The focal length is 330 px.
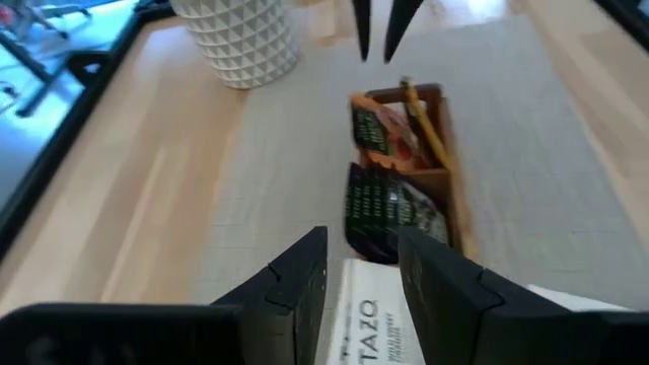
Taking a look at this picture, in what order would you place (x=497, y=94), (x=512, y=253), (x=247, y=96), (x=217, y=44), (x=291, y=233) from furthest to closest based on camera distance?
(x=247, y=96)
(x=217, y=44)
(x=497, y=94)
(x=291, y=233)
(x=512, y=253)

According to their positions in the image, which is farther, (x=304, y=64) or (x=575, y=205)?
(x=304, y=64)

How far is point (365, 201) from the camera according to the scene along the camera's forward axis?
8.81 inches

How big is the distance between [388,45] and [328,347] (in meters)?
0.24

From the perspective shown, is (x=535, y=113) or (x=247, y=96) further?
(x=247, y=96)

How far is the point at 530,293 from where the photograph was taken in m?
0.06

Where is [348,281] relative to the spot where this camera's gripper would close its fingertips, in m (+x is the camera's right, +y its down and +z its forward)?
(0.003, 0.039, 0.090)

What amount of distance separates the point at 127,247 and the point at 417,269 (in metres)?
0.34

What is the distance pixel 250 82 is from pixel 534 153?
34.3cm

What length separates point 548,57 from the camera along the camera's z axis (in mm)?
373

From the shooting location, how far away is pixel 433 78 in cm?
39.0

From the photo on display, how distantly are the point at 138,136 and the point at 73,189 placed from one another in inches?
3.93

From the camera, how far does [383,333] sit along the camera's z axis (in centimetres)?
18.4

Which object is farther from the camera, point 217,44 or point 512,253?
point 217,44

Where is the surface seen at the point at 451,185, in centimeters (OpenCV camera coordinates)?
(9.4, -0.1, 24.9)

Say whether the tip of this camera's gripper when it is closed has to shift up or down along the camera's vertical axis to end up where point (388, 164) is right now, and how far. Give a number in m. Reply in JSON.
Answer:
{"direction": "up", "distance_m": 0.035}

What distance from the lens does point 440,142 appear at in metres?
0.27

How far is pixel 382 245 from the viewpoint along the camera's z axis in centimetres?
21.1

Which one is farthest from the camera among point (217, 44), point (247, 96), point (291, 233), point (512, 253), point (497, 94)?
point (247, 96)

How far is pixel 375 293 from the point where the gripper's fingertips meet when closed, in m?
0.10

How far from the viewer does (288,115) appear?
40.2cm

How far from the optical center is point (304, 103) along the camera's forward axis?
0.41 metres

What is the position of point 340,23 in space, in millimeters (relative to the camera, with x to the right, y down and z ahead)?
(20, -251, 506)

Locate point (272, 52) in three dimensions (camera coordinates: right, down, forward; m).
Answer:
(-0.070, -0.171, 0.419)

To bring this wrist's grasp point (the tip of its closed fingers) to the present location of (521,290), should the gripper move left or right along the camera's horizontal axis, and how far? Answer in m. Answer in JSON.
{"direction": "right", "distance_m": 0.029}

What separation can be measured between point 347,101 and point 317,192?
133mm

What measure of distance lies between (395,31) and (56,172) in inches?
18.00
